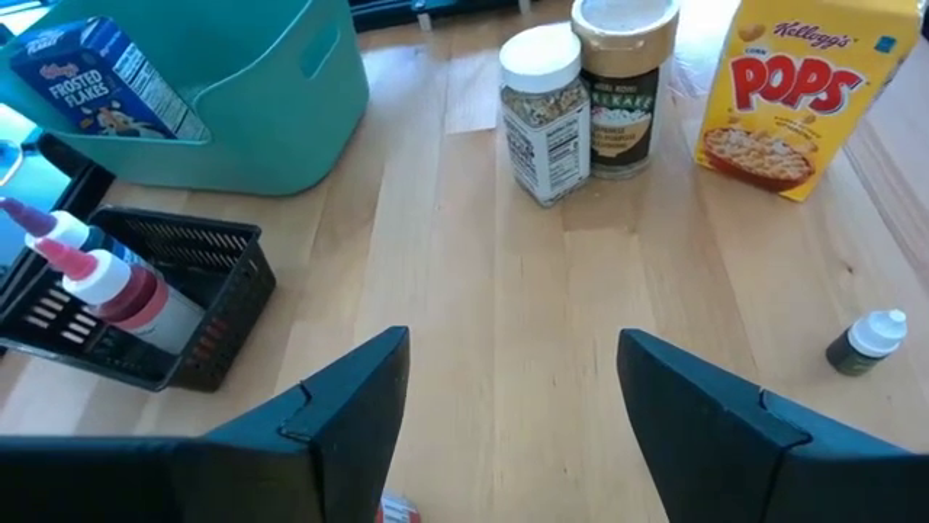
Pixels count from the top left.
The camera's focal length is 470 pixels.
Q: Which of the two gets the smaller horizontal pixel coordinate, the white cap at (540,55) or the bottle at (131,298)?
1: the white cap
2: the bottle
A: 2
Q: Looking at a see-through print of this image from behind, is the white cap at (540,55) to the left or right of the bottle at (131,298)?
1: left
2: right
A: 1
Q: Starting at the middle of the photo, does the path to the blue cereal box at (79,60) head away from or towards the left border?
1: towards
2: away from
A: 1
